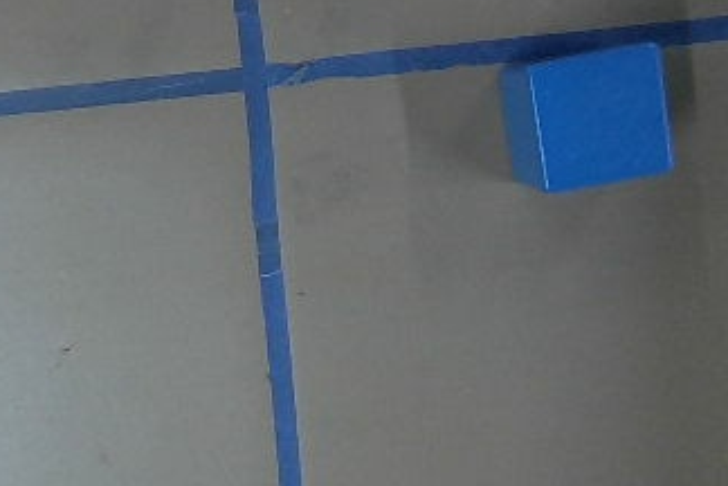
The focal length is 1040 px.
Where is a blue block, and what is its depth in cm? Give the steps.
Location: (587, 118)
Opposite edges: (506, 133), (666, 106)
Span in the image = √((666 - 506)² + (133 - 106)²) = 162 px
Actual span ≈ 6.2 cm
Distance = focal length · actual span / span in the image = 1040 · 6.2 / 162 = 39.8 cm
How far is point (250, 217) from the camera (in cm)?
44.8
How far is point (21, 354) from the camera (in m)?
0.461
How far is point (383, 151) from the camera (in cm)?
44.2
